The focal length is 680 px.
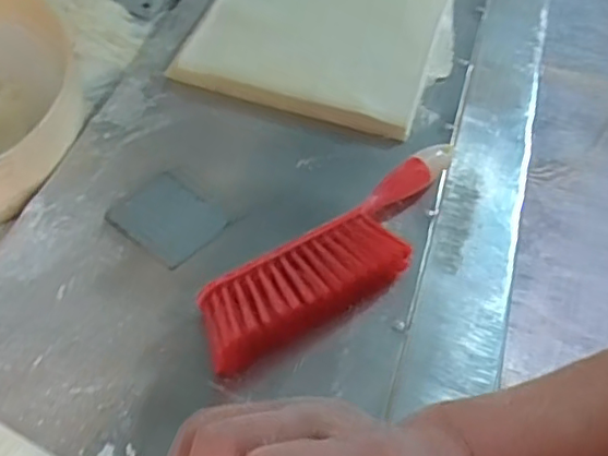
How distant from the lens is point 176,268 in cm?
58.0

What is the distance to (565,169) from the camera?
2.107 metres

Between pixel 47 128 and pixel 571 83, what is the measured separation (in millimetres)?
2176

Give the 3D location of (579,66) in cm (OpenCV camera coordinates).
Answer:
(99.9, -58.9, 248.6)

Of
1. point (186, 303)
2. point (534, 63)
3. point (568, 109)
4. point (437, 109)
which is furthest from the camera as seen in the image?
point (568, 109)

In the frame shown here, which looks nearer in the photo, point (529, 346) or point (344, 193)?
point (344, 193)

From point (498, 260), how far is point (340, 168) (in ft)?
0.580

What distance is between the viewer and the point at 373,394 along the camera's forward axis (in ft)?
1.770

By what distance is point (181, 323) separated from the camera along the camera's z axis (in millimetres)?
543

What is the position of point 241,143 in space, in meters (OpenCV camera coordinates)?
(-0.061, -0.083, 0.664)

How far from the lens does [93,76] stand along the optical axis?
0.723 meters

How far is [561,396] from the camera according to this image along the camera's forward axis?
1.030ft

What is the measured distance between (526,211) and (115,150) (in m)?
1.488

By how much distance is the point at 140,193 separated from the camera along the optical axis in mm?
612

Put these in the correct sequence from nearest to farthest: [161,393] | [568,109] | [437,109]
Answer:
[161,393]
[437,109]
[568,109]

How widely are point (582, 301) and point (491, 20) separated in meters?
1.087

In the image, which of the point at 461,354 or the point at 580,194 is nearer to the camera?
the point at 461,354

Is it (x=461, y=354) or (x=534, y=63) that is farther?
(x=534, y=63)

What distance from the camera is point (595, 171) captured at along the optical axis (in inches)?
83.78

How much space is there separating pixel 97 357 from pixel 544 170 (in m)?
1.825

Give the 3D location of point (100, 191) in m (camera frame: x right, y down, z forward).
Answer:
(-0.185, -0.033, 0.610)

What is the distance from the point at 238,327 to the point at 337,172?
22.6 cm

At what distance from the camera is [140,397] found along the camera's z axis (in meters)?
0.498
